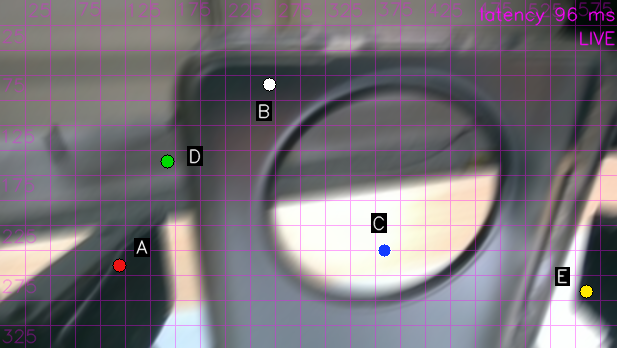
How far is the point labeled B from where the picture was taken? About 2.6 in
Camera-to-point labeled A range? About 2.9 in
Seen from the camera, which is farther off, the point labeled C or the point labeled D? The point labeled D
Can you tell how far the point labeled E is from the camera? About 3.4 in
